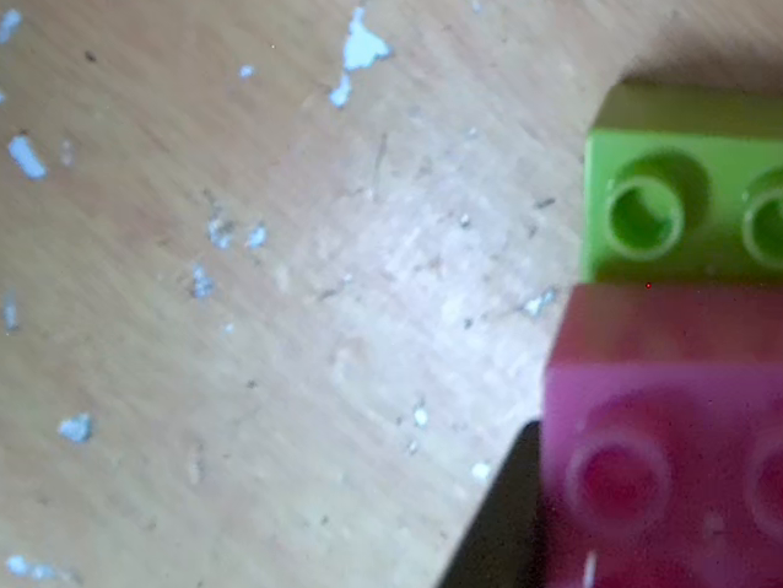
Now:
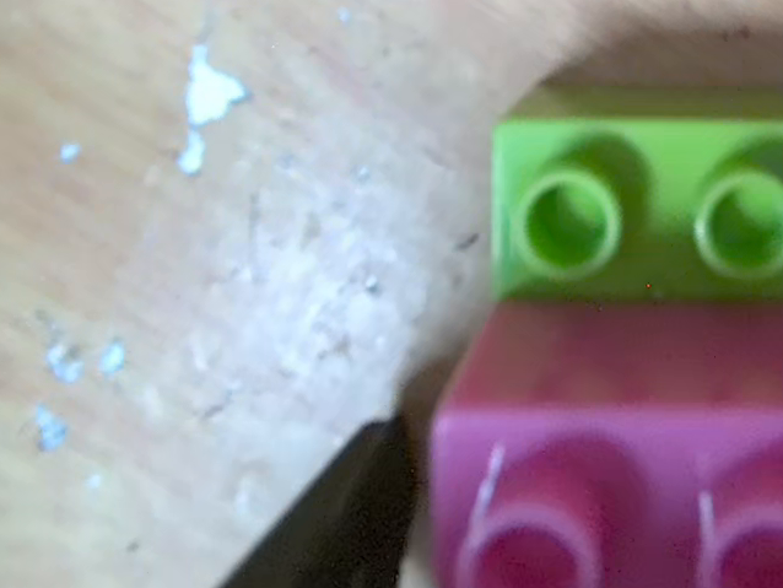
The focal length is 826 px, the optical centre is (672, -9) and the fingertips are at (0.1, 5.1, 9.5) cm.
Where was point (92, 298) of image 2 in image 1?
[248, 188]
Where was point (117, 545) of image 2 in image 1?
[239, 381]
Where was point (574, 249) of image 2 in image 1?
[646, 236]
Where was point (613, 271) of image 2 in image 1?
[676, 256]
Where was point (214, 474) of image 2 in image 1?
[321, 342]
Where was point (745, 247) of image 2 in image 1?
[781, 243]
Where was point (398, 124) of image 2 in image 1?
[504, 99]
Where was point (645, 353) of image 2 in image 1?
[702, 320]
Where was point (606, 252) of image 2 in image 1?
[671, 240]
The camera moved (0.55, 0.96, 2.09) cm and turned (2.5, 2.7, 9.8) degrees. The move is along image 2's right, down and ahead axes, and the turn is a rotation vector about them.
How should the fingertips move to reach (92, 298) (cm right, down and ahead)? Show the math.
Same point in image 1: (248, 188)
Lens distortion: small
Without the rotation = (248, 188) rotated by (-2.5, -2.7, -9.8) degrees = (236, 308)
Shift in x = 236 − 92 = 144 px
Pixels from centre = 236 − 672 = -436 px
Depth = (focal length × move right − pixels from centre × move ahead) ÷ shift = (826 × 0.55 − (-436) × 2.09) ÷ 144 = (454.3 − (-911.24)) ÷ 144 = 1365.54 ÷ 144 = 9.5 cm
Right of the camera ≈ -6.7 cm
Down from the camera ≈ 3.3 cm
Offset = (right, down, depth) − fingertips = (-6.7, 3.3, 9.5) − (0.1, 5.1, 9.5) = (-6.8, -1.8, 0.0) cm
Between the fingers? no
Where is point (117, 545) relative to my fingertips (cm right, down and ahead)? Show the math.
Same point in image 1: (239, 381)
Lens distortion: small
Without the rotation = (239, 381) rotated by (-2.5, -2.7, -9.8) degrees = (257, 512)
Shift in x = 257 − 117 = 140 px
Pixels from centre = 257 − 672 = -415 px
Depth = (focal length × move right − pixels from centre × move ahead) ÷ shift = (826 × 0.55 − (-415) × 2.09) ÷ 140 = (454.3 − (-867.35)) ÷ 140 = 1321.65 ÷ 140 = 9.4 cm
Right of the camera ≈ -6.4 cm
Down from the camera ≈ 5.9 cm
Offset = (right, down, depth) − fingertips = (-6.4, 5.9, 9.4) − (0.1, 5.1, 9.5) = (-6.5, 0.8, -0.1) cm
Between the fingers? no
